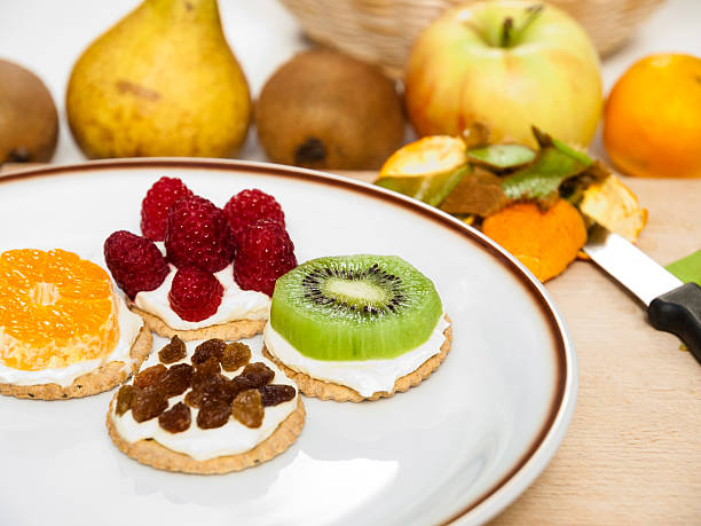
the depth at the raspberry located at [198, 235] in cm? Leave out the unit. 35.7
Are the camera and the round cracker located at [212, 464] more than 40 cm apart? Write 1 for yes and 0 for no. 0
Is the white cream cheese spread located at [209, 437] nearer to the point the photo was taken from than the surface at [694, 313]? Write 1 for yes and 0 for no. 1
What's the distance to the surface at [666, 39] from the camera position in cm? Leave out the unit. 60.6
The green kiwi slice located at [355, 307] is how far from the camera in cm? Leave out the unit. 34.5
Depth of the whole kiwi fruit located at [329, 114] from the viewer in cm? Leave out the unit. 45.4
